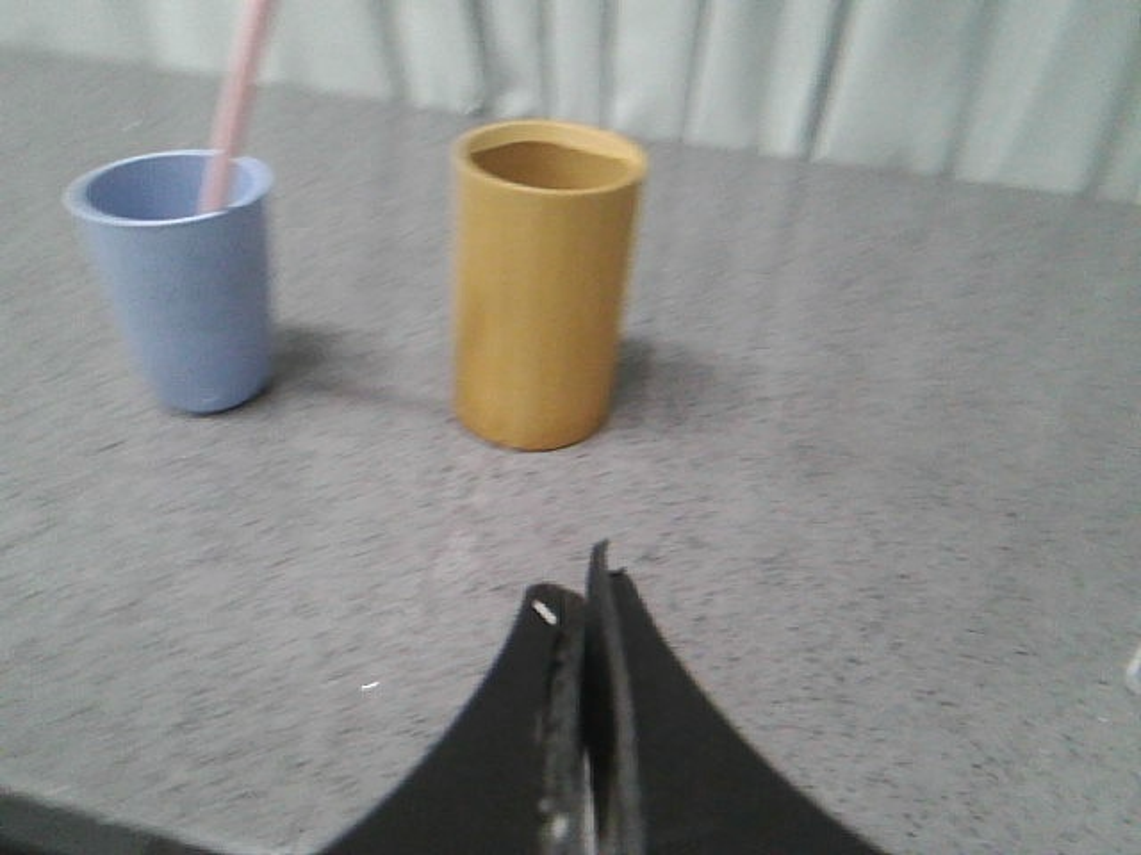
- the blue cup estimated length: 0.118 meters
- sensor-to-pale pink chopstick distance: 0.330 meters
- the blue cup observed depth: 0.369 meters
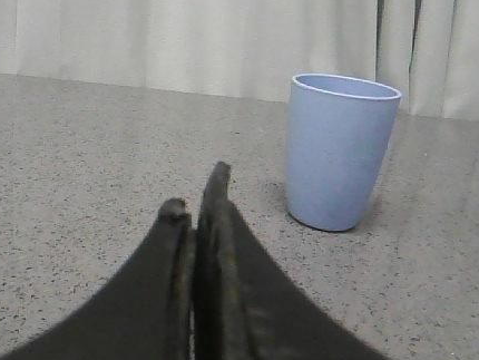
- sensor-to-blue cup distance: 0.369 meters
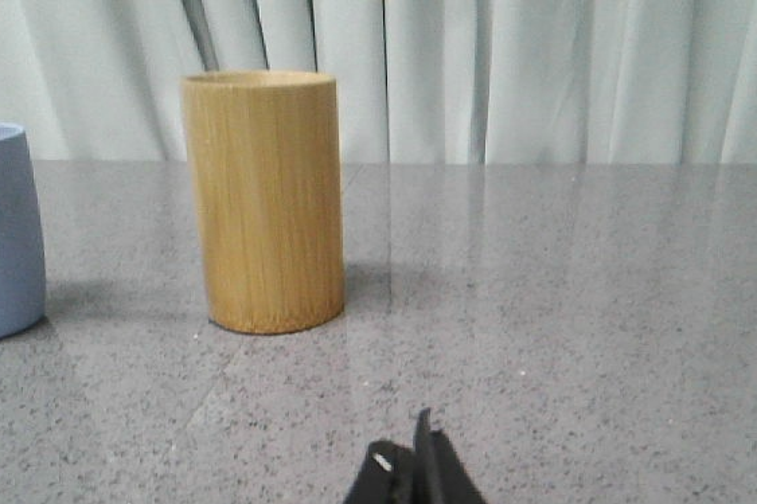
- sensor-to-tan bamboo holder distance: 0.321 meters
